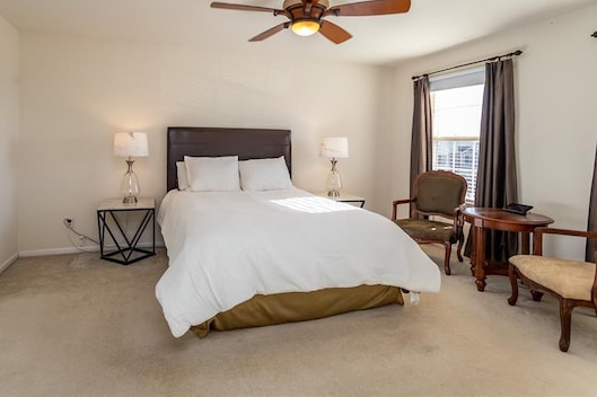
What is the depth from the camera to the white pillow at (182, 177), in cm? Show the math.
Edges: (179, 161), (183, 190)
Actual span across the view ≈ 36.5 cm
Span in the image = √((183 - 179)² + (190 - 161)²) = 29 px
Focal length ≈ 330 px
Depth = focal length × actual span / span in the image = 330 × 36.5 / 29 = 415.3 cm
